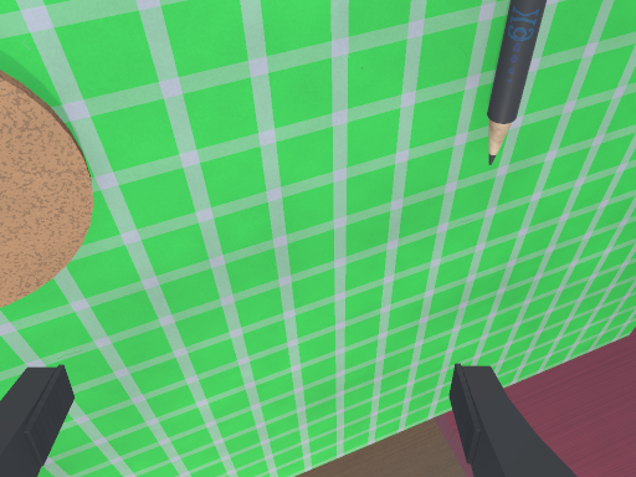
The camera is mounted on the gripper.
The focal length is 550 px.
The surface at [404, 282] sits 292 mm from the camera.
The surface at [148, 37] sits 151 mm from the camera.
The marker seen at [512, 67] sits 197 mm from the camera.
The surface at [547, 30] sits 205 mm from the camera.
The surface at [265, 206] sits 213 mm from the camera.
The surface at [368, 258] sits 264 mm from the camera.
